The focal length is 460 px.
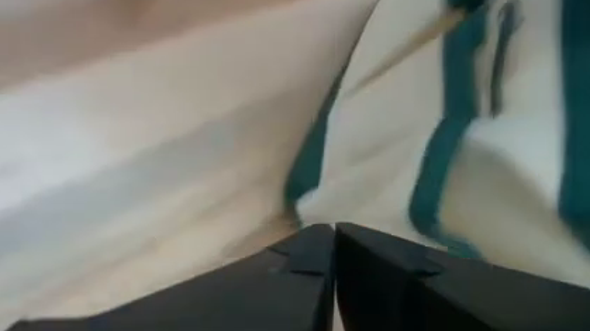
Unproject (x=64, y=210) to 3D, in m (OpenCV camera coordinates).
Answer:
(-0.094, 0.018, 0.183)

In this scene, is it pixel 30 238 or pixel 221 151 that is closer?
pixel 30 238

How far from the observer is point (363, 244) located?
0.277 ft

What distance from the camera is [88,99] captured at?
19.8 centimetres

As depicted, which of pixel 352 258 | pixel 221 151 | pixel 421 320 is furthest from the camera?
pixel 221 151

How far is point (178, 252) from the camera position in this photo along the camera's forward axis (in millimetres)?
199

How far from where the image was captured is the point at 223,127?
0.730 ft

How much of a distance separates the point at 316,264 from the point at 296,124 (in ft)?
0.560

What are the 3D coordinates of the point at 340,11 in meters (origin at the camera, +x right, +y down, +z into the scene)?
(0.027, -0.092, 0.273)

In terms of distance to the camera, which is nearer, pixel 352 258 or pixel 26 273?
pixel 352 258

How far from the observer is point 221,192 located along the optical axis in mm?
215

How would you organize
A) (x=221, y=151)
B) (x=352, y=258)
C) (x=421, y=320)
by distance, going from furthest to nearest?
(x=221, y=151) → (x=352, y=258) → (x=421, y=320)

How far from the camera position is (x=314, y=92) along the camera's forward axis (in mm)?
251

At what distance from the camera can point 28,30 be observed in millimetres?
193

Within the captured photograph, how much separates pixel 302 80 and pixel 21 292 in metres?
0.163

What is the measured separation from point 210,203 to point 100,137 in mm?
56

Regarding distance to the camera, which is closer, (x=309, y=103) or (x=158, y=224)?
(x=158, y=224)

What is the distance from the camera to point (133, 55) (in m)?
0.211

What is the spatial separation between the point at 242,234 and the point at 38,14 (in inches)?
5.21

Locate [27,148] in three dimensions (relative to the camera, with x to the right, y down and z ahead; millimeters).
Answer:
(-108, -7, 183)

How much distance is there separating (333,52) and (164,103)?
10.4 cm

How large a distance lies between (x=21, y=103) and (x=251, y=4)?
0.406 ft

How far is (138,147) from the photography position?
7.97 inches
